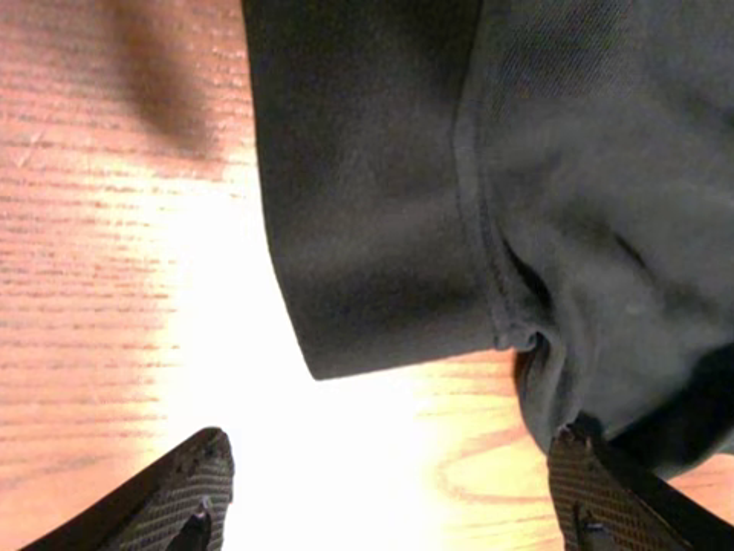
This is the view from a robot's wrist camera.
Find the real distance, not the image one, between the surface at (92, 410) and the surface at (228, 293).
Options: 2.3 inches | 4.2 inches | 1.3 inches | 7.5 inches
2.3 inches

Okay, how far behind the surface at (650, 499) does the surface at (236, 372) sit?
Options: 4.1 inches | 2.3 inches | 7.3 inches | 1.3 inches
4.1 inches

Pick the nearer of the surface at (610, 61) and the surface at (569, 342).
Options: the surface at (610, 61) | the surface at (569, 342)
the surface at (610, 61)

